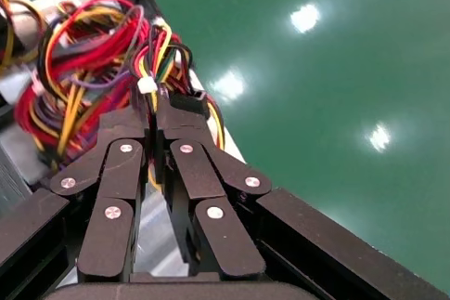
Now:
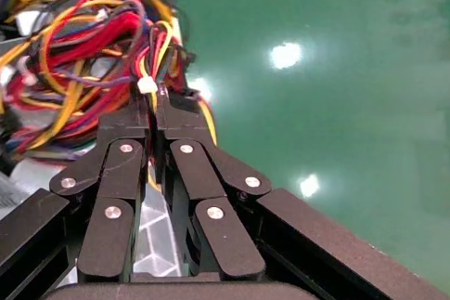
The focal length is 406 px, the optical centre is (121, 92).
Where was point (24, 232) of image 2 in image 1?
on the gripper
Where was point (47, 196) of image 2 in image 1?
on the gripper
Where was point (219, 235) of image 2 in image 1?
on the gripper
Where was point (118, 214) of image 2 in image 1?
on the gripper
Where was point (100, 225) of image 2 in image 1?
on the gripper
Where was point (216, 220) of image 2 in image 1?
on the gripper
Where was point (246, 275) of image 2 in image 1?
on the gripper
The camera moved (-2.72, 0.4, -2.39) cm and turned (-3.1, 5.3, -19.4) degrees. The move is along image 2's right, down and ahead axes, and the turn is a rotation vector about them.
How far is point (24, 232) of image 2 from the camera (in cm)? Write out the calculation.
In image 1: it moves with the camera, so can't triangulate
Depth by eye ~ 8.5 cm
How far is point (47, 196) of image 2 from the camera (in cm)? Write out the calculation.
In image 1: it moves with the camera, so can't triangulate
Depth by eye ~ 9.7 cm
